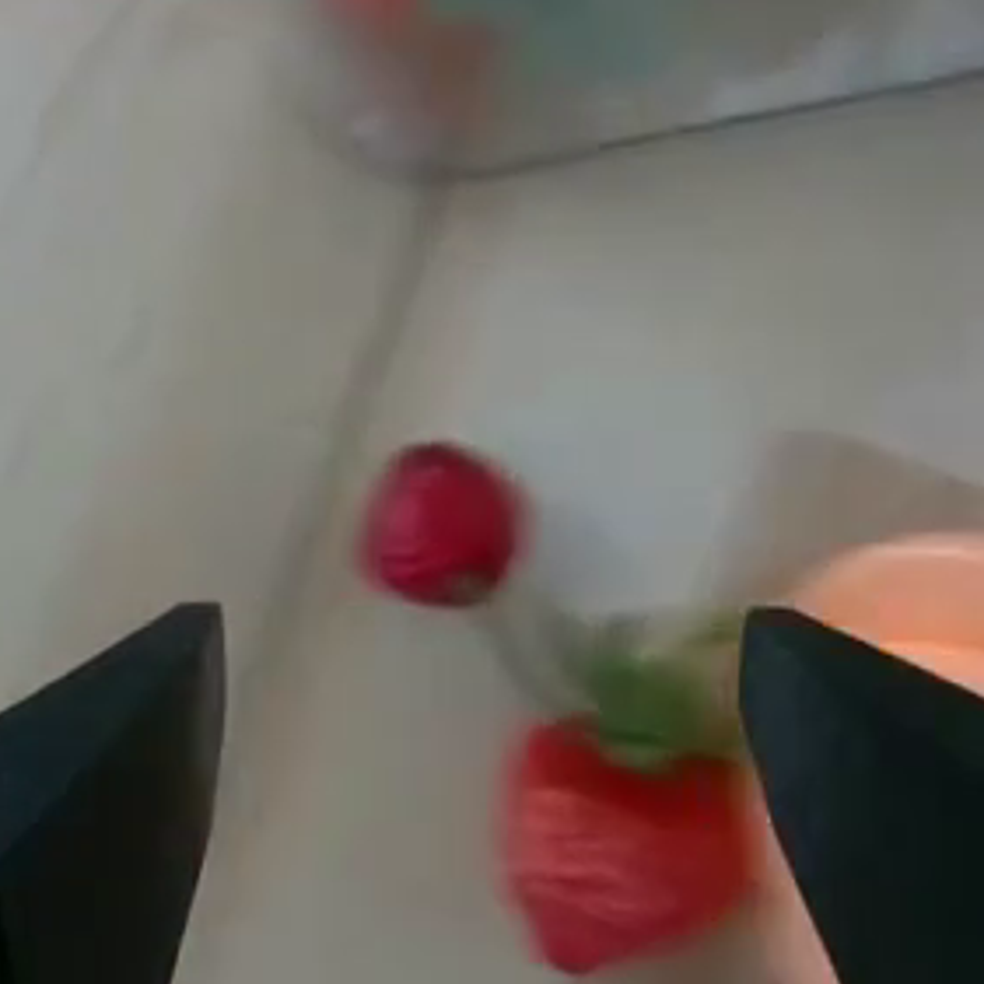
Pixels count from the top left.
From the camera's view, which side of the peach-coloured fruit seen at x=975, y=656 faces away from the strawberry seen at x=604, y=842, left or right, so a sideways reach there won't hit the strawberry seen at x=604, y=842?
right
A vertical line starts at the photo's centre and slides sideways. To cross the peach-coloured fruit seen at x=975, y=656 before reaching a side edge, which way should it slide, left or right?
right
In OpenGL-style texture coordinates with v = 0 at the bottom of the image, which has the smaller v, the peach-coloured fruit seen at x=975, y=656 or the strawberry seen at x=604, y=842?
the strawberry
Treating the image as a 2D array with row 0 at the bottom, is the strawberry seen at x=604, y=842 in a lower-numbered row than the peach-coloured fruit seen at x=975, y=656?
yes
